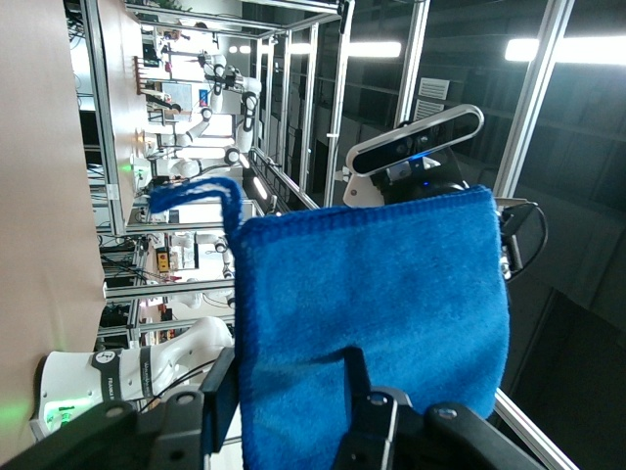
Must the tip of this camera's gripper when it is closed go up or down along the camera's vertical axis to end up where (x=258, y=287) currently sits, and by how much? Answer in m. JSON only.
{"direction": "up", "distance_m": 0.045}

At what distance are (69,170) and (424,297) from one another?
1.21 metres

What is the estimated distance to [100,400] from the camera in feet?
2.56

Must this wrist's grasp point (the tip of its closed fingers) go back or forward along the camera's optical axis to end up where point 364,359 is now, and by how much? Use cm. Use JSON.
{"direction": "back", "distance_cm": 1.8}

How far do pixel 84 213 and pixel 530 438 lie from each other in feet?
4.82

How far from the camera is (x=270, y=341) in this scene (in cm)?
13.9

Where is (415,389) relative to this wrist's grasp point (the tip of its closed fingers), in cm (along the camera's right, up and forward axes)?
(5.5, -0.5, 0.5)

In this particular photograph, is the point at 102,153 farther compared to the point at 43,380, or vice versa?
the point at 102,153

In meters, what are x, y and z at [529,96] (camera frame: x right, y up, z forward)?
(0.530, 0.354, 0.932)

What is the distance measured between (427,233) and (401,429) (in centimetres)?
8.5

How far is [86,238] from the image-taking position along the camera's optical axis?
122.1 centimetres

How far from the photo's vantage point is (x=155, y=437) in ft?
0.33

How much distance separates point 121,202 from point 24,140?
133.7 centimetres

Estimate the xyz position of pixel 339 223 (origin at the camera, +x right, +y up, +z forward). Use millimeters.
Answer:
(9, 6, 147)

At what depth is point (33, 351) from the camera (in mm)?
751

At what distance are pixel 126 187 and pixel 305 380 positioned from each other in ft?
7.87

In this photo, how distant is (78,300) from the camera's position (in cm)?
108.6

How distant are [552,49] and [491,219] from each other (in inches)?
37.82

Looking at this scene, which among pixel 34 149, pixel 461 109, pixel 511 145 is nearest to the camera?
pixel 461 109

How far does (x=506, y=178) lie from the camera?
1005mm

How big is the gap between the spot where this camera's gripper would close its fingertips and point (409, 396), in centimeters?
5.3

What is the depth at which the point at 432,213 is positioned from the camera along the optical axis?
0.546 feet

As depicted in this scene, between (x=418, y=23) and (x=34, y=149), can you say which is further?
(x=418, y=23)

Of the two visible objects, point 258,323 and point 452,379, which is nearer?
point 258,323

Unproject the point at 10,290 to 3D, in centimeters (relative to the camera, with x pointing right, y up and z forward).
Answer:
(-54.4, -9.1, 66.8)

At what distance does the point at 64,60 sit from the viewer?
1102 mm

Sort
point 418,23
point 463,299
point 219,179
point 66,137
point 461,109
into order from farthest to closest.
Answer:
point 418,23 > point 66,137 > point 461,109 > point 463,299 > point 219,179
